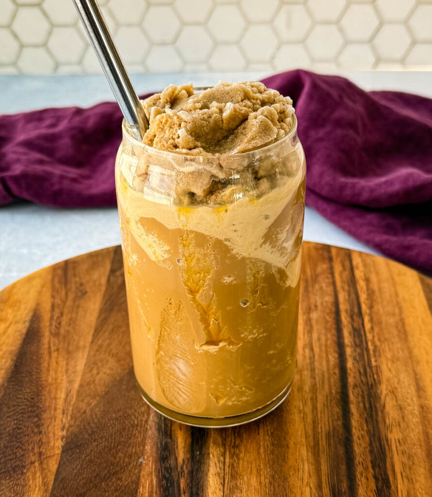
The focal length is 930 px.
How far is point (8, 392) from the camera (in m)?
0.436
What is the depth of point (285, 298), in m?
0.397
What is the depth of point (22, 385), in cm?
44.0
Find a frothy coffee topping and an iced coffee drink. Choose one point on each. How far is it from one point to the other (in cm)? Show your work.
Frothy coffee topping: pixel (217, 119), depth ≈ 36.0 cm
Iced coffee drink: pixel (212, 251), depth ≈ 36.7 cm
Difference across the image ≈ 5.1 cm
Depth difference = 36.7 − 36.0 = 0.7 cm
Distance = √(difference across the image² + depth difference²) = √(5.1² + 0.7²) = 5.1 cm
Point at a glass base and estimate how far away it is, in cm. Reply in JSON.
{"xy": [217, 420], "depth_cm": 41.3}
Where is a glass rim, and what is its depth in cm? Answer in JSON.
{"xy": [215, 155], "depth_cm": 35.2}
